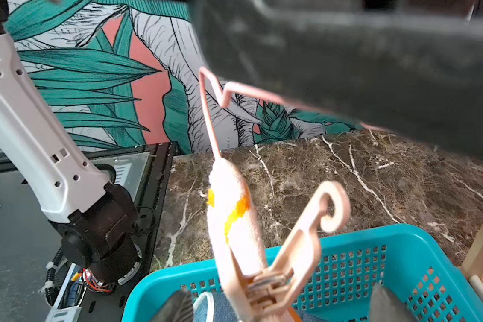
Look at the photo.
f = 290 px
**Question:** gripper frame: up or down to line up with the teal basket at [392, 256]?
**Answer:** down

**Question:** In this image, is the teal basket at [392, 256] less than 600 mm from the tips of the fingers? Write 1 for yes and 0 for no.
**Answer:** 1

